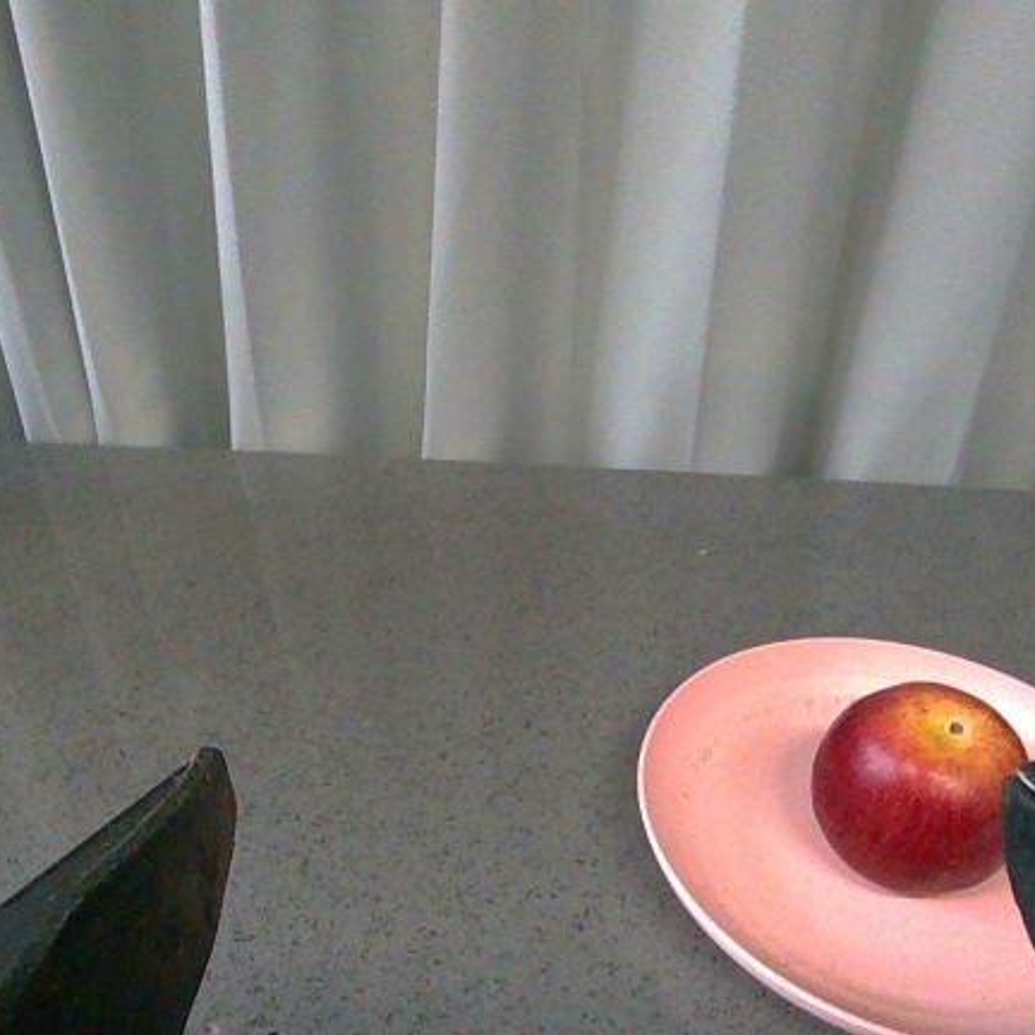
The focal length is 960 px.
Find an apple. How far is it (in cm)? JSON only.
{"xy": [914, 765], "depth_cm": 35.2}
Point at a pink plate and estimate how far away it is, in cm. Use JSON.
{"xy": [787, 899], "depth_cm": 37.9}
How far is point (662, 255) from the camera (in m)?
0.648
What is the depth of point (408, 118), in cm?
63.0
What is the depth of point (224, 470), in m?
0.746
